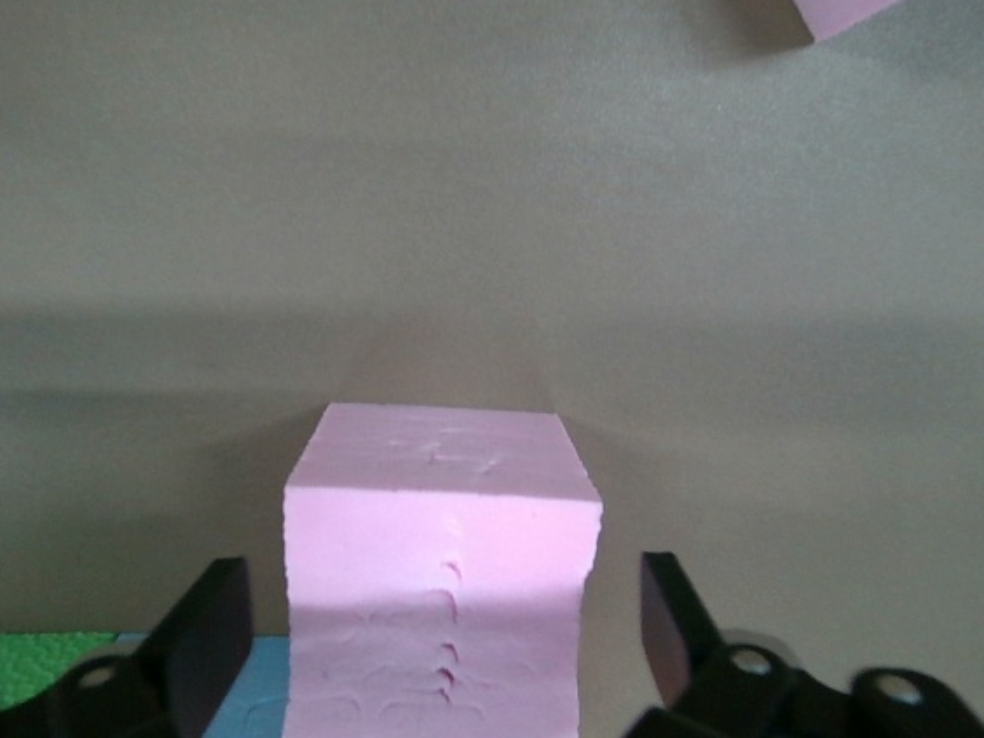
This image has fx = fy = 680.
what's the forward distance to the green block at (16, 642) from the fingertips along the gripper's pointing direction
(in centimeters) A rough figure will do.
2
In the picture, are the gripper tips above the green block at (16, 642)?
yes
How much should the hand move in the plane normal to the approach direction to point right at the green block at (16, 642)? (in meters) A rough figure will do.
0.12 left / 0.03 down
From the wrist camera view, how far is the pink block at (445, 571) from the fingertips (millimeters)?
38
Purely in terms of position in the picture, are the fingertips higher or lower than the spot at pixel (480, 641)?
higher
